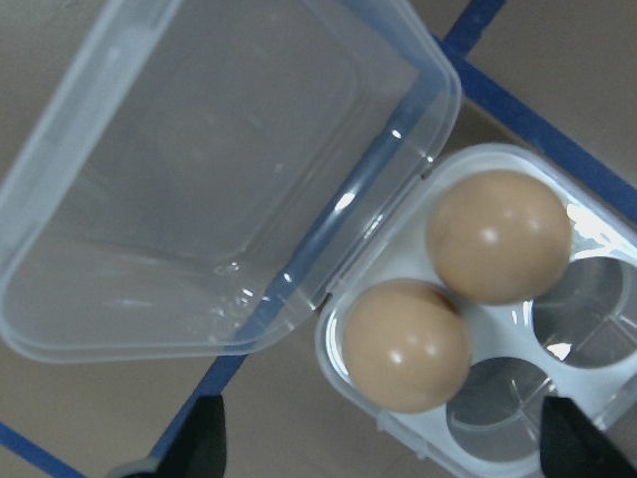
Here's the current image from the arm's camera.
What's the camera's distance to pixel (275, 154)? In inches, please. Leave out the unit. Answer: 7.7
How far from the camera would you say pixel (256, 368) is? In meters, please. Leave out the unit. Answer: 0.218
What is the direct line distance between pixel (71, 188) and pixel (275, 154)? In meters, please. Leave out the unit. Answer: 0.082
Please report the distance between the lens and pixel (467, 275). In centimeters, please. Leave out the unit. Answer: 14.8
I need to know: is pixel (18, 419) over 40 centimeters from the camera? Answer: No.
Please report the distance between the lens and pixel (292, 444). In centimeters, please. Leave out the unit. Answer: 22.5
